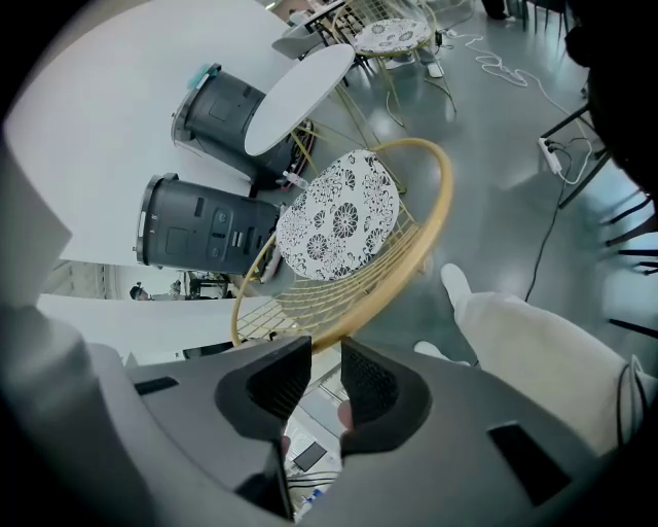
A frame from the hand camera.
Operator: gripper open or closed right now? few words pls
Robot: Slightly open
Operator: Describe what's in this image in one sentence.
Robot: A wide-angle view past a grey gripper with black jaws shows a gold wire chair with a black-and-white floral cushion, a small white-topped table, dark grey bins by a white wall and a person in pale trousers on a shiny grey floor.
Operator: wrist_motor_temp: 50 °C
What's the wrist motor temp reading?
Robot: The wrist motor temperature reads 50 °C.
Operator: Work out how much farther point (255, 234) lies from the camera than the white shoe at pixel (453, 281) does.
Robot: 0.519 m.
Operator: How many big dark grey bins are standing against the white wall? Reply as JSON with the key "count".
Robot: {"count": 2}
